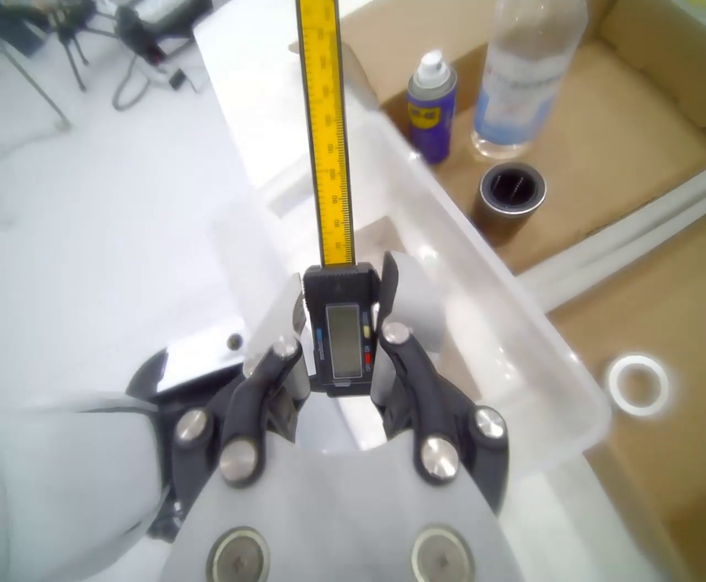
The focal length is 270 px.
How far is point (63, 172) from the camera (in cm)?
195.0
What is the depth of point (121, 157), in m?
1.77
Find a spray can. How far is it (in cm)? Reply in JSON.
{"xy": [431, 110], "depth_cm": 23.4}
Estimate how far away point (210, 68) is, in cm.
49.5
